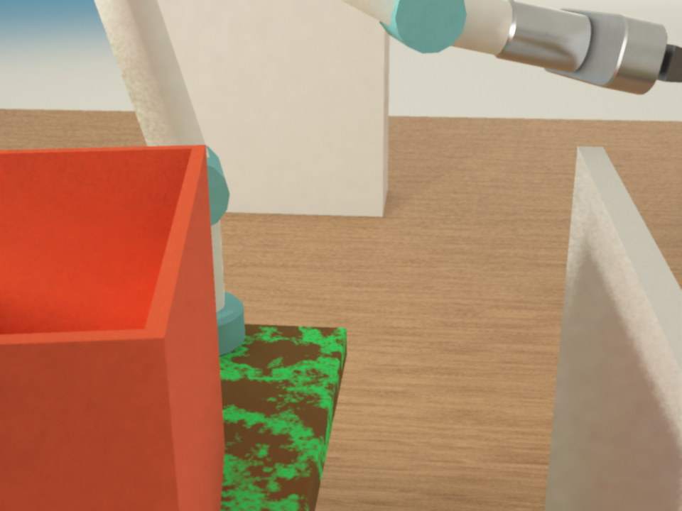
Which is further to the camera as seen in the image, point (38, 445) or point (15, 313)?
point (15, 313)

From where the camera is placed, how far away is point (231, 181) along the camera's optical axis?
3.458 metres

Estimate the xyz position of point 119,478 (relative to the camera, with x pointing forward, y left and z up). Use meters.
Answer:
(0.369, 0.086, -0.087)

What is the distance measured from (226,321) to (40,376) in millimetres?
434

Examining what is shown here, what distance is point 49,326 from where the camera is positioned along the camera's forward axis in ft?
2.024

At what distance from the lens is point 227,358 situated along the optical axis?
2.596 ft

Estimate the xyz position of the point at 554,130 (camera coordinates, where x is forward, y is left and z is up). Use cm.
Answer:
(456.5, -102.5, 60.2)

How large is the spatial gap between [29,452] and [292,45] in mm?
2994

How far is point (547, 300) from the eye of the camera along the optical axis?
2.788 m

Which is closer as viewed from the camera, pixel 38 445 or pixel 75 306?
pixel 38 445

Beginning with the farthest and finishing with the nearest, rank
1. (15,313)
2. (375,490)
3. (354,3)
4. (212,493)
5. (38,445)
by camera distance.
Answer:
(375,490) > (354,3) > (15,313) > (212,493) > (38,445)

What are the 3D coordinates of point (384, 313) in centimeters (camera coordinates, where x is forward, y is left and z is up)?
(271.6, -12.5, -16.5)

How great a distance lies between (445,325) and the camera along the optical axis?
8.670 feet

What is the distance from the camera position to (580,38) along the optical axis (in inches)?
30.23

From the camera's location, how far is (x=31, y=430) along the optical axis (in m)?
0.358

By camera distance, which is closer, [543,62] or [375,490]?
[543,62]

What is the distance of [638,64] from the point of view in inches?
28.62

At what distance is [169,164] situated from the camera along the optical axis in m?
0.582

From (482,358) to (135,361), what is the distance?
2174 millimetres

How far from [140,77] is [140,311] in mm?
191

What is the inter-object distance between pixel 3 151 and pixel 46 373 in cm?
26.9

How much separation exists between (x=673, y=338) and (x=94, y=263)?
35.0 cm

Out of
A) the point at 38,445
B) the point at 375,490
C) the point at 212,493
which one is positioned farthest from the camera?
the point at 375,490
